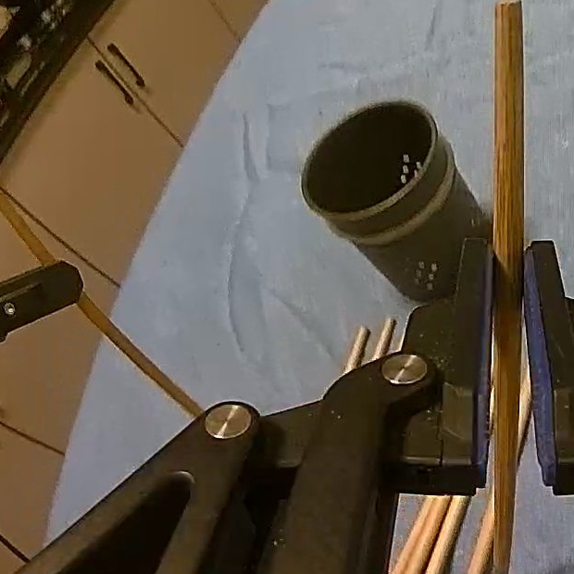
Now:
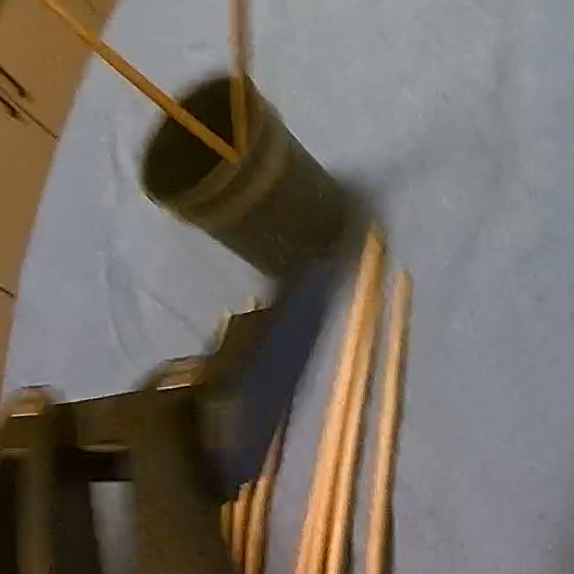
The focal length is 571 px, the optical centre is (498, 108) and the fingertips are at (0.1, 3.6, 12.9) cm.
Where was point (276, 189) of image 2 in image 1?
[435, 217]
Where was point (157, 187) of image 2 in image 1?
[317, 200]
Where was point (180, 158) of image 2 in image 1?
[345, 173]
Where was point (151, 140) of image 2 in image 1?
[319, 151]
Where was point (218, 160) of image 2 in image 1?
[388, 184]
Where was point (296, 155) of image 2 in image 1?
[457, 187]
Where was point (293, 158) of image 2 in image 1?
[454, 190]
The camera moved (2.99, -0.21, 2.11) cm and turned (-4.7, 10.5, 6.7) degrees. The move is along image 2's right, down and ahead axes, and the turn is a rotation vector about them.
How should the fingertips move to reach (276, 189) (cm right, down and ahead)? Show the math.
In image 1: (435, 217)
Lens distortion: too large to triangulate
Estimated depth ≈ 26.2 cm
Right of the camera ≈ -10.8 cm
Down from the camera ≈ 3.9 cm
Offset = (right, down, depth) - fingertips = (-10.8, 3.9, 26.2) - (0.1, 3.6, 12.9) = (-10.9, 0.3, 13.3) cm
Would closing now pinch that exact spot? no
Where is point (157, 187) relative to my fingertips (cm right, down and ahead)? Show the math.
In image 1: (317, 200)
Lens distortion: too large to triangulate
Estimated depth ≈ 25.6 cm
Right of the camera ≈ -17.6 cm
Down from the camera ≈ 4.1 cm
Offset = (right, down, depth) - fingertips = (-17.6, 4.1, 25.6) - (0.1, 3.6, 12.9) = (-17.7, 0.5, 12.7) cm
Would closing now pinch that exact spot? no
